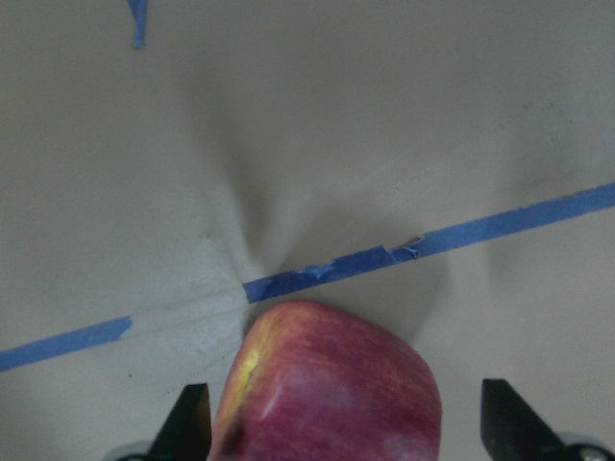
1. please estimate depth for pixel x=561, y=192
16.8 cm
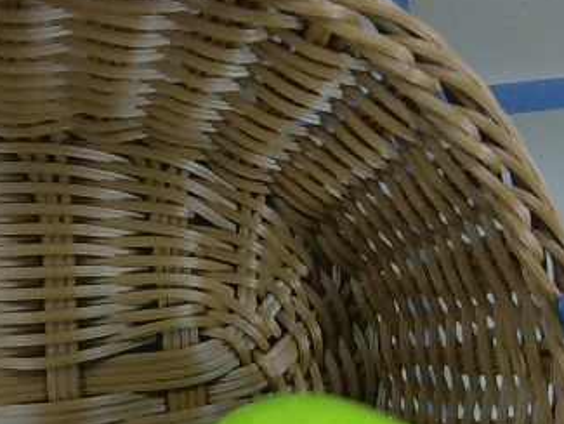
2. please estimate depth for pixel x=332, y=105
19.5 cm
